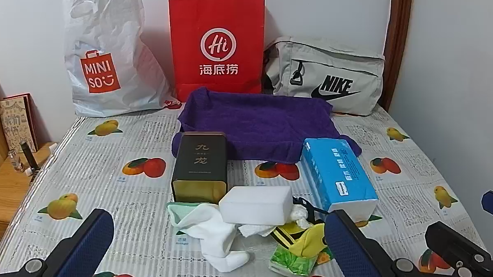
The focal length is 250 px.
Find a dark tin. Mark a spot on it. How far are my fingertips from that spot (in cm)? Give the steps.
Where the fingertips would meet: at (219, 205), depth ≈ 13.1 cm
Dark tin: at (200, 168), depth ≈ 36.7 cm
Forward = object depth - fingertip depth = 36.7 - 13.1 = 23.6 cm
Right of the fingertips ≈ -2.8 cm
Down from the fingertips ≈ 0.7 cm
Straight-line distance = sqrt(forward^2 + right^2 + down^2) = sqrt(23.6^2 + (-2.8)^2 + 0.7^2) = 23.8 cm
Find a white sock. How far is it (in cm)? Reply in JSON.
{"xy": [219, 238], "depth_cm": 29.9}
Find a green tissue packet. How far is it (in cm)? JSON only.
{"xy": [291, 260], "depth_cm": 27.8}
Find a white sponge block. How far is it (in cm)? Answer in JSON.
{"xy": [256, 203], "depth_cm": 28.3}
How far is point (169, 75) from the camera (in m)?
0.71
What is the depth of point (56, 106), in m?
0.75
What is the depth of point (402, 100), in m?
0.71
